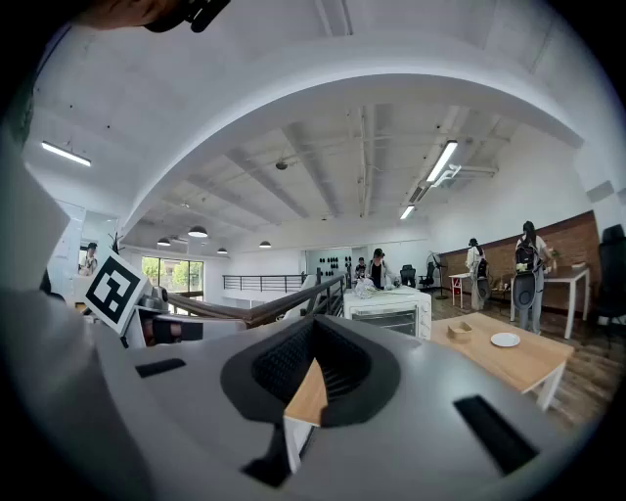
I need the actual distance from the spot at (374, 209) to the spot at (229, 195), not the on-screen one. Around 5.61 m, point to point.
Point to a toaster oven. (392, 312)
